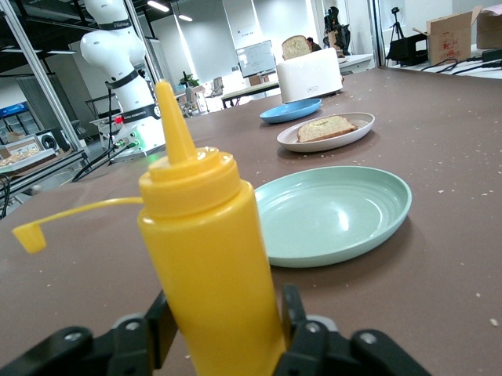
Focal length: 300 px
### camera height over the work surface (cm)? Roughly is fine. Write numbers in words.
Eighteen centimetres.

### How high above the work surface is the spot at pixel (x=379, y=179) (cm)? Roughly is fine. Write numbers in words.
Two centimetres.

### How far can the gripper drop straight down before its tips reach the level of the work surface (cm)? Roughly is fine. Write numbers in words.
Seven centimetres.

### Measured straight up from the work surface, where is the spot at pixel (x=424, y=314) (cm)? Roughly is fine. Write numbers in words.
Zero centimetres.

